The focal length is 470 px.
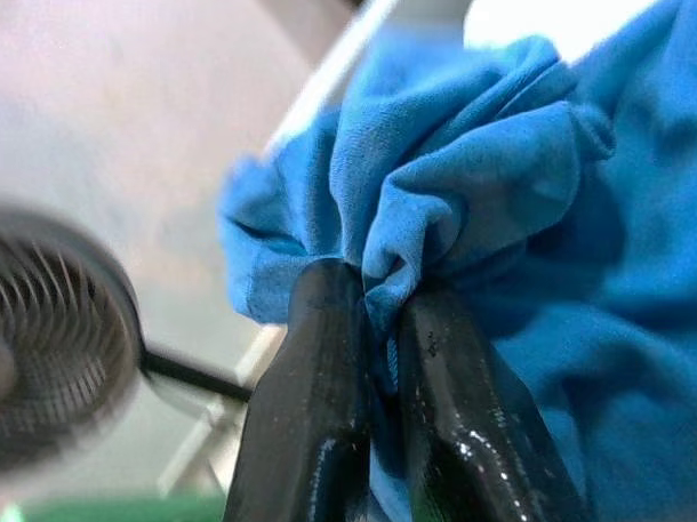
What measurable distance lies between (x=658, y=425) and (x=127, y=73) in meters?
0.912

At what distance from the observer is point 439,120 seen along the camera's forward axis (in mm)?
91

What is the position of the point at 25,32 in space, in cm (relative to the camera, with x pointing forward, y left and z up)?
(70.9, 50.1, 35.5)

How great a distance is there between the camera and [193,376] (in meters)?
0.630

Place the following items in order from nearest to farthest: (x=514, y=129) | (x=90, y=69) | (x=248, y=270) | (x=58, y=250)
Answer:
(x=514, y=129) → (x=248, y=270) → (x=58, y=250) → (x=90, y=69)

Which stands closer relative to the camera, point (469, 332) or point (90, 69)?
point (469, 332)

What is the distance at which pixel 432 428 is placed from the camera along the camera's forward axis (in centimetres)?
6.1

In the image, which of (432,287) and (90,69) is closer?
(432,287)

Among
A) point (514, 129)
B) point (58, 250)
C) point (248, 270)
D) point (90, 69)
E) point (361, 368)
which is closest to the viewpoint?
point (361, 368)

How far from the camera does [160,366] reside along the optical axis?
0.587m

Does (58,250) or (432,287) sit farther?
(58,250)

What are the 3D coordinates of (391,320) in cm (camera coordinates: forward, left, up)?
(8.1, -0.8, -1.0)

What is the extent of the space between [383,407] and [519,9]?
22.3 cm

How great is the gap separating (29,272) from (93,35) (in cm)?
54.6

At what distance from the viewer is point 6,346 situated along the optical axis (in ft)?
1.298

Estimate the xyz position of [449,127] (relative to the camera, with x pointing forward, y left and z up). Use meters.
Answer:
(0.091, -0.020, 0.026)

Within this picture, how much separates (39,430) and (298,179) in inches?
18.26

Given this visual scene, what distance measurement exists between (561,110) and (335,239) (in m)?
0.052

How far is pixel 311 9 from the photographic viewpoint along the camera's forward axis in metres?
0.897

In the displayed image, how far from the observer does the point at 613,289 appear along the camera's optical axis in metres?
0.096

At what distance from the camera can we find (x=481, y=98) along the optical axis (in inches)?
3.64

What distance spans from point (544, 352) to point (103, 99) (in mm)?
894

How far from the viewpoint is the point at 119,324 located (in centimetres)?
43.9
